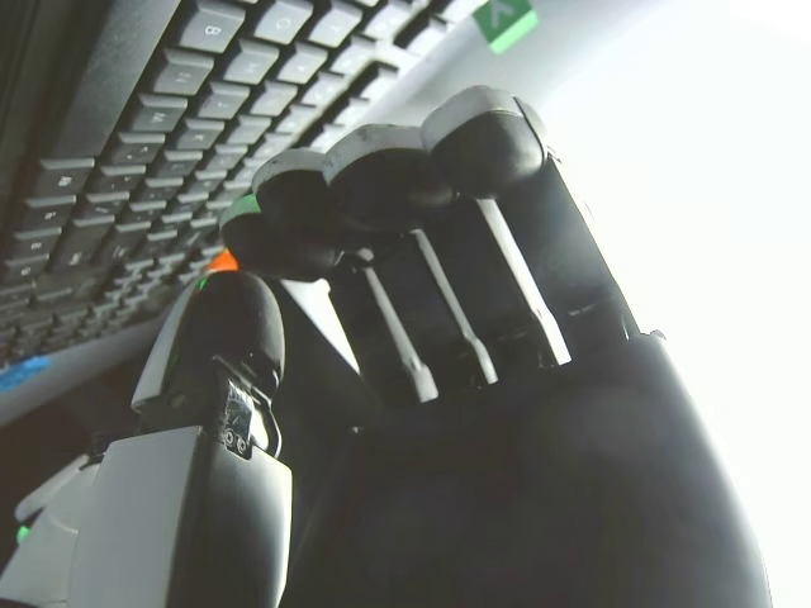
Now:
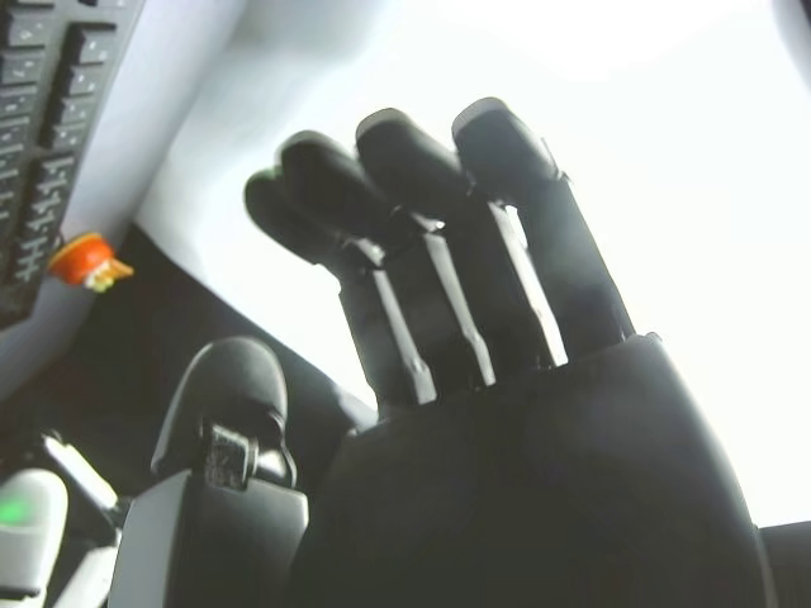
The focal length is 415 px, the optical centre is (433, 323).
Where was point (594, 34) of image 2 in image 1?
[759, 123]
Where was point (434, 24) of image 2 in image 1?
[597, 92]
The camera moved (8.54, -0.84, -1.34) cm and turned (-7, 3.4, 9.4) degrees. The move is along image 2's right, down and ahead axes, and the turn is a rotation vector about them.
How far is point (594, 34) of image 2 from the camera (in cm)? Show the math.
In image 1: (759, 123)
Lens distortion: small
With the camera's turn undone = (759, 123) rotated by (7, -3.4, -9.4) degrees = (702, 15)
Parallax in x = 702 − 594 = 108 px
Pixels from centre = 702 − 433 = 269 px
Depth = (focal length × move right − pixels from centre × move ahead) / parallax = (415 × 8.54 − 269 × (-1.34)) / 108 = (3544.1 − (-360.46)) / 108 = 3904.56 / 108 = 36.2 cm
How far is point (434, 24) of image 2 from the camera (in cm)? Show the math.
In image 1: (597, 92)
Lens distortion: small
With the camera's turn undone = (597, 92) rotated by (7, -3.4, -9.4) degrees = (535, 2)
Parallax in x = 535 − 434 = 101 px
Pixels from centre = 535 − 433 = 102 px
Depth = (focal length × move right − pixels from centre × move ahead) / parallax = (415 × 8.54 − 102 × (-1.34)) / 101 = (3544.1 − (-136.68)) / 101 = 3680.78 / 101 = 36.4 cm
